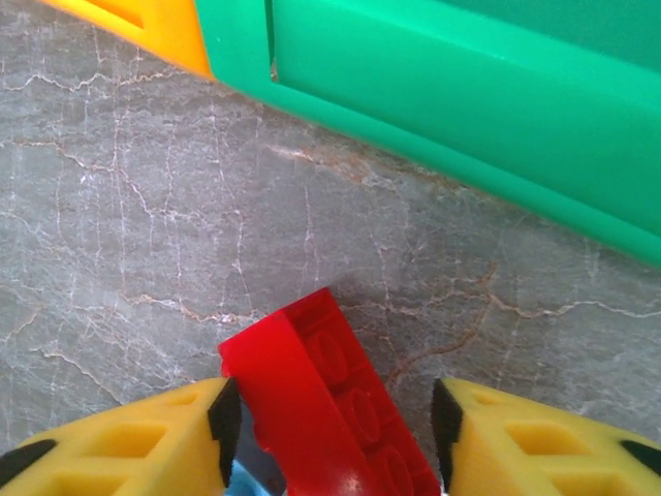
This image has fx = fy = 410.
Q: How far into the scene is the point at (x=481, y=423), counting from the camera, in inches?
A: 3 in
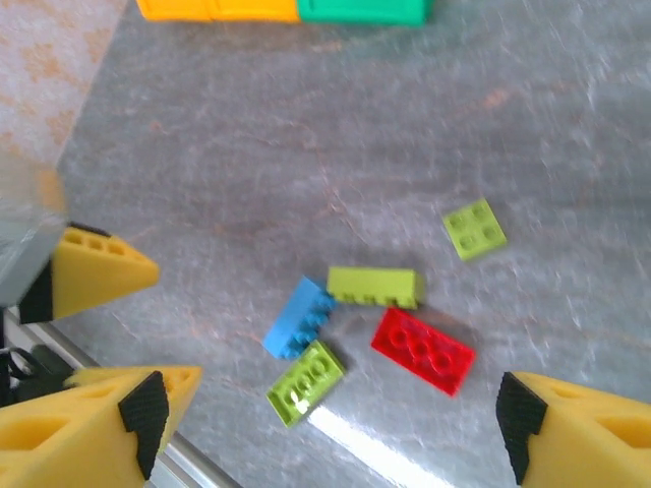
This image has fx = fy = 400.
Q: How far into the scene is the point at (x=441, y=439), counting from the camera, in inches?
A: 10 in
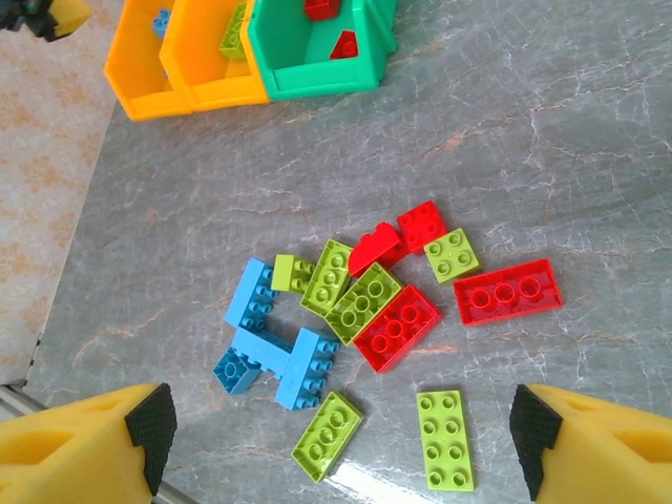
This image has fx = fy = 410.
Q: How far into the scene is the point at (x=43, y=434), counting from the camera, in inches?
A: 3 in
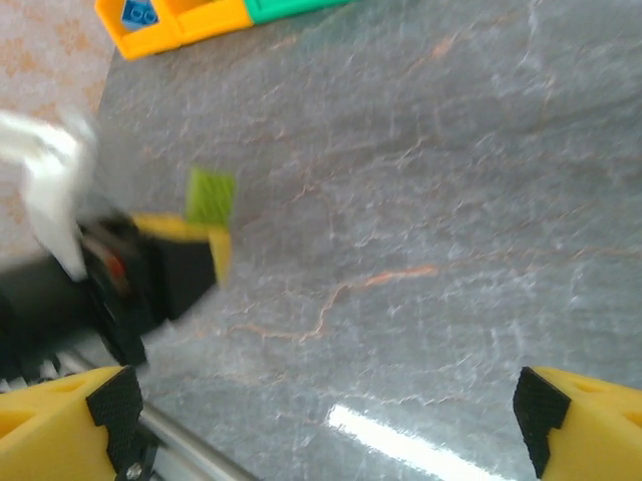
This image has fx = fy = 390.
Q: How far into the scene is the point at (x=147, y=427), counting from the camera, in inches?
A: 15 in
